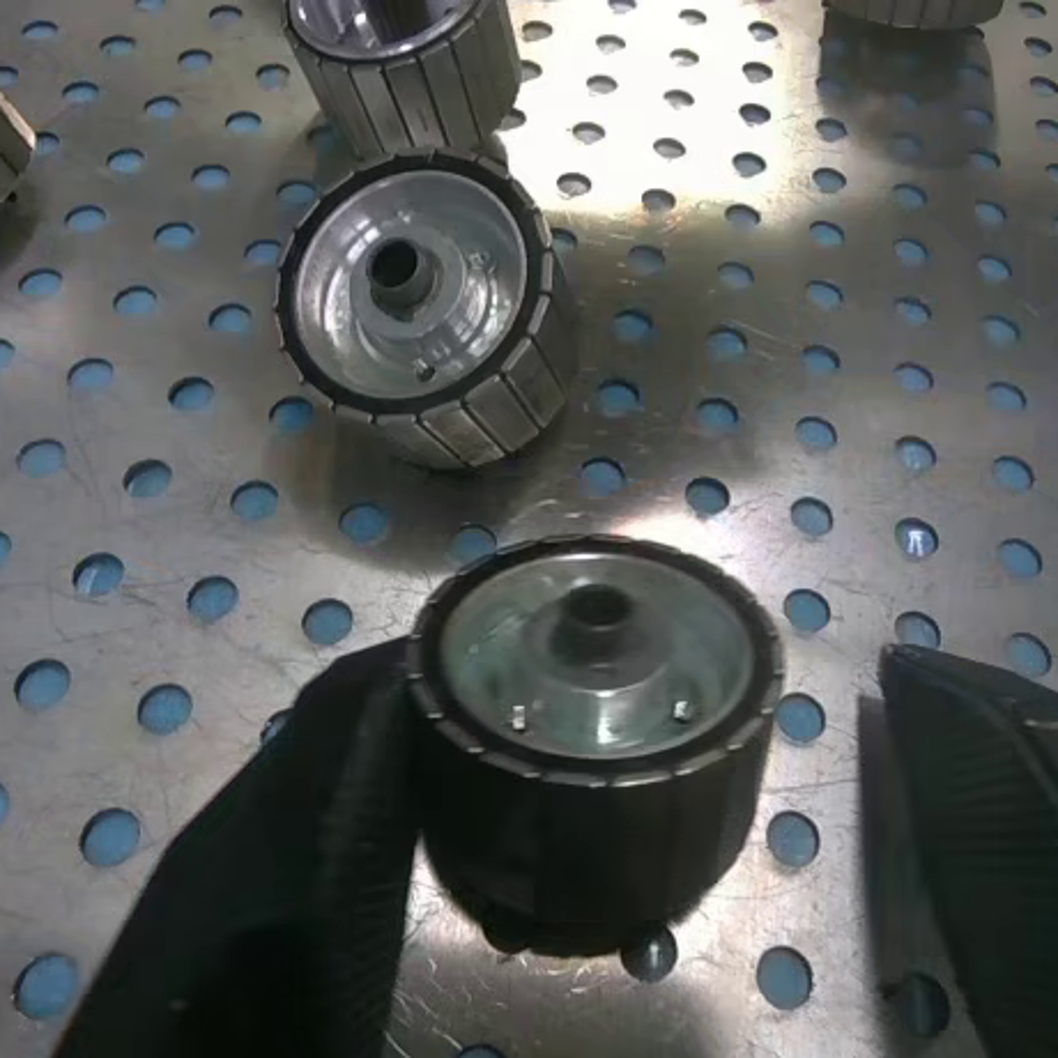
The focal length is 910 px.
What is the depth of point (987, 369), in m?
0.140
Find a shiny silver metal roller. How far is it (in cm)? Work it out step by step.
Pixel: (424, 309)
Edge pixels: (330, 192), (544, 427)
Apparent size = √((544 − 330)² + (427 − 192)²) = 318 px
Real size ≈ 3.9 cm
Distance = focal length × real size / apparent size = 910 × 3.9 / 318 = 11.2 cm
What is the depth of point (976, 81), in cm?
18.0
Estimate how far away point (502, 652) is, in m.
0.089
